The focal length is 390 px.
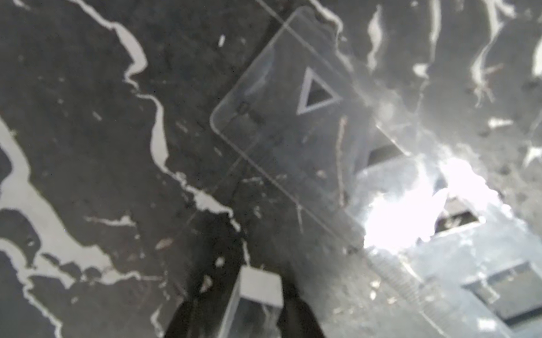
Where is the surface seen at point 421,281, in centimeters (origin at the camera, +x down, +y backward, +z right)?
(2.4, -9.9, 3.5)

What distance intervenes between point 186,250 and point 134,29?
0.049m

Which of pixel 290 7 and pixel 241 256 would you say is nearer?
pixel 290 7

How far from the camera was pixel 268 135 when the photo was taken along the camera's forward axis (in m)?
0.083

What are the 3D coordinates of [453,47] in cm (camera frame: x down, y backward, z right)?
(-2.3, -7.8, 3.6)

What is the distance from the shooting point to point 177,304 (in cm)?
9.9

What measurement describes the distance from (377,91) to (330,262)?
39mm

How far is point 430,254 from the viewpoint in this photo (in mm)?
96

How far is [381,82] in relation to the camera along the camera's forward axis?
0.080 metres

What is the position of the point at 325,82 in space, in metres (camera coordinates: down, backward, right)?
(-0.017, -0.079, 0.011)

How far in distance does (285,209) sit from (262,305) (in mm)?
21

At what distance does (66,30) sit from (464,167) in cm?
8.8

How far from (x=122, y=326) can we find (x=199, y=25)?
7.3 cm

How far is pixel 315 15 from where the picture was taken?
0.243ft

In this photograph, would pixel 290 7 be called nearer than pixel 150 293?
Yes

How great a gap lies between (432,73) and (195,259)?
6.6 centimetres

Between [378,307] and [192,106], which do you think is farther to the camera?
[378,307]

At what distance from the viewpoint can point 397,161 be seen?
8.7cm

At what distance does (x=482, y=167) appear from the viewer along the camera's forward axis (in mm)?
88

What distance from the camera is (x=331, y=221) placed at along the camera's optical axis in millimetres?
92

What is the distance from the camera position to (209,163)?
0.280ft
